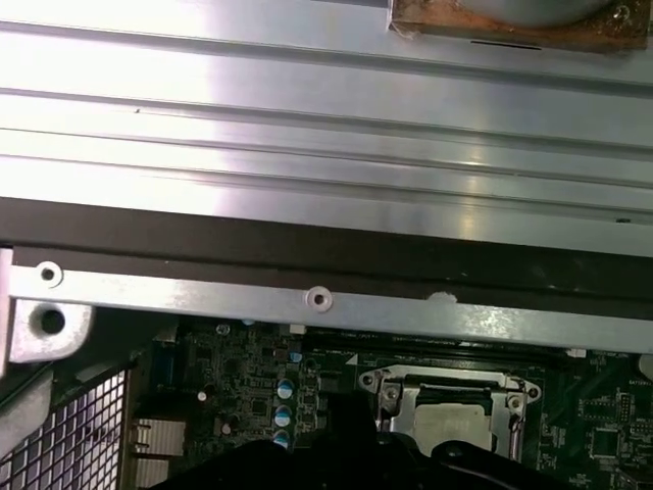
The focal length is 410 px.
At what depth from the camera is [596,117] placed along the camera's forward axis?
256 millimetres

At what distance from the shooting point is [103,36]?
0.244 m

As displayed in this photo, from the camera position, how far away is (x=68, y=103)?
0.246m

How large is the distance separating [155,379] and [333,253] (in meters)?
0.177

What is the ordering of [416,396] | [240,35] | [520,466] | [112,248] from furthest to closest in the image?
[240,35], [416,396], [520,466], [112,248]

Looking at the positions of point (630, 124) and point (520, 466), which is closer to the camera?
point (520, 466)

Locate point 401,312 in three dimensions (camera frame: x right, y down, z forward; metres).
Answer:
(0.014, 0.012, 0.075)

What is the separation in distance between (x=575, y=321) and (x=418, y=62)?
8.54 inches

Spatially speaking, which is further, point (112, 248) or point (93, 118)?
point (93, 118)

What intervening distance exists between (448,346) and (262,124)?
171mm

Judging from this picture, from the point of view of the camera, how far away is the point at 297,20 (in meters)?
0.247

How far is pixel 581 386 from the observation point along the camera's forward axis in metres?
0.227

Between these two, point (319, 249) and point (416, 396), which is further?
point (416, 396)

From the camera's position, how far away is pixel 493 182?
10.12 inches

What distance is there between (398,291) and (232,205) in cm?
19.4

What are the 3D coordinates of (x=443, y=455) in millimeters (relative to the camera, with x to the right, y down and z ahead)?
(31, 54, 104)

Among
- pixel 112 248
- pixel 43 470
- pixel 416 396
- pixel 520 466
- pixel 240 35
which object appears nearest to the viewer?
pixel 112 248

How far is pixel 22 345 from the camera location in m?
0.075

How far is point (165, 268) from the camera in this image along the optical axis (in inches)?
2.92

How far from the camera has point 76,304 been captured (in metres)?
0.076

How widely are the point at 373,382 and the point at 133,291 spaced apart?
174 millimetres

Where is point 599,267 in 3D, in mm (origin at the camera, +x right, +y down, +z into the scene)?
(51, 3, 75)

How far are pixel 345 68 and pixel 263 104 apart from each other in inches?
2.16
